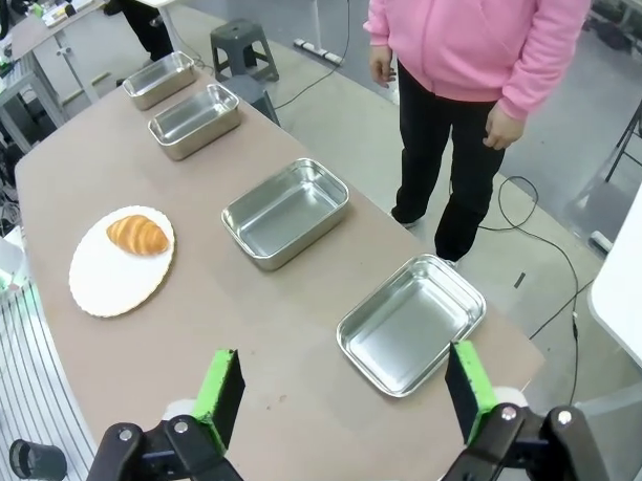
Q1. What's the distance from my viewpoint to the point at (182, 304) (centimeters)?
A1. 56.0 cm

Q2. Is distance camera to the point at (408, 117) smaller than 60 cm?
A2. no

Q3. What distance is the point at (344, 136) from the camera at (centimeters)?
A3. 204.2 cm

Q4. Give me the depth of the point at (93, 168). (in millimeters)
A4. 758 mm

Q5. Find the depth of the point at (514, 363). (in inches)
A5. 18.4 in

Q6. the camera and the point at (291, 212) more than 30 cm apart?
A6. yes

